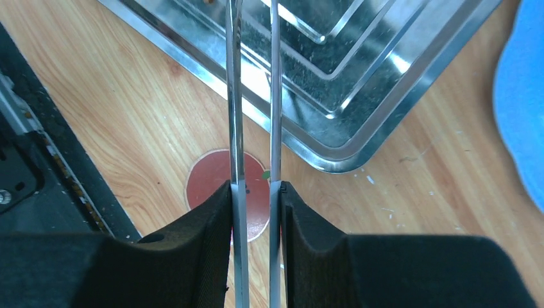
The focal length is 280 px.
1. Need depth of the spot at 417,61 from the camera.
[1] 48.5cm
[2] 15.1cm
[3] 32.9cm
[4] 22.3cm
[4] 22.3cm
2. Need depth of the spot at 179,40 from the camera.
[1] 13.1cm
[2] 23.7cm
[2] 23.7cm
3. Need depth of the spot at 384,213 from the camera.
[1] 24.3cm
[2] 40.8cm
[1] 24.3cm
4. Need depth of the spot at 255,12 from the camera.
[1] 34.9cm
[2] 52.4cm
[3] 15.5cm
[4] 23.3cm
[4] 23.3cm
